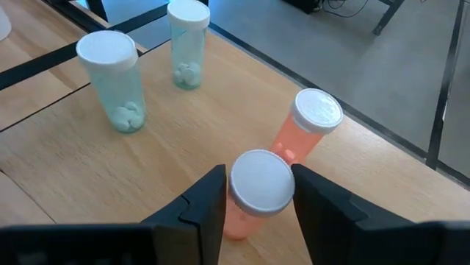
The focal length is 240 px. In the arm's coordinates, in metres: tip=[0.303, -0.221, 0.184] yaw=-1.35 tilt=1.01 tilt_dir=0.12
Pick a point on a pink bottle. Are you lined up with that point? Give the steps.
Pink bottle: at (256, 187)
Where the gripper would land, going straight down: (262, 173)
Gap right in the picture ≈ -0.007 m
Gap up in the picture ≈ -0.013 m
Picture right, in the arm's axes = (cos(yaw), sin(yaw)) = (cos(-1.35), sin(-1.35)) = (0.219, -0.976)
Picture up, in the arm's axes = (-sin(yaw), cos(yaw)) = (0.976, 0.219)
Move = gap right · picture right + gap up · picture up = -0.007 · (0.219, -0.976) + (-0.013) · (0.976, 0.219) = (-0.014, 0.004) m
Goal = tip + move = (0.303, -0.221) + (-0.014, 0.004) = (0.289, -0.217) m
Distance to move = √((-0.014)² + 0.004²) = 0.015 m
Lined up (within 0.02 m)? 0.015 < 0.02, so yes
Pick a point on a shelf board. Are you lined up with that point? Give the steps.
Shelf board: at (169, 169)
Where the gripper would land, going straight down: (262, 173)
Gap right in the picture ≈ -0.049 m
Gap up in the picture ≈ 0.022 m
Picture right, in the arm's axes = (cos(yaw), sin(yaw)) = (cos(-1.35), sin(-1.35)) = (0.219, -0.976)
Picture up, in the arm's axes = (-sin(yaw), cos(yaw)) = (0.976, 0.219)
Move = gap right · picture right + gap up · picture up = -0.049 · (0.219, -0.976) + 0.022 · (0.976, 0.219) = (0.011, 0.053) m
Goal = tip + move = (0.303, -0.221) + (0.011, 0.053) = (0.314, -0.168) m
Distance to move = √(0.011² + 0.053²) = 0.054 m
Lined up (within 0.02 m)? 0.054 ≥ 0.02, so no
